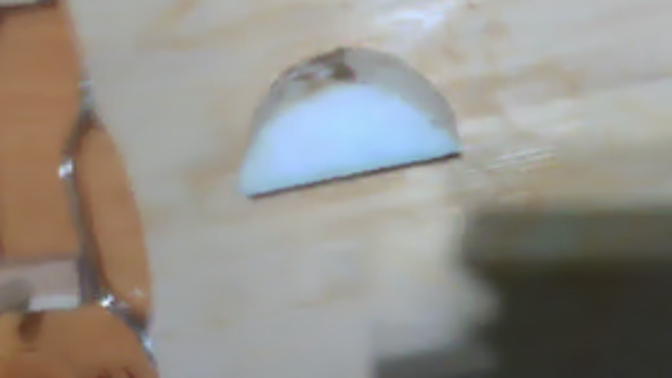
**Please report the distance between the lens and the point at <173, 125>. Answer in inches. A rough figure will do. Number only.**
16

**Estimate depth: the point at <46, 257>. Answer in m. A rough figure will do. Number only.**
0.44

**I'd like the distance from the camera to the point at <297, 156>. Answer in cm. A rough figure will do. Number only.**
37

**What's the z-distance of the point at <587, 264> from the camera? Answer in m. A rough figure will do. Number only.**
0.40

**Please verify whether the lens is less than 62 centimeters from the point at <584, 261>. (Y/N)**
Y

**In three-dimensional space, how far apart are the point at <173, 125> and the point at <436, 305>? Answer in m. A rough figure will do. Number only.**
0.12

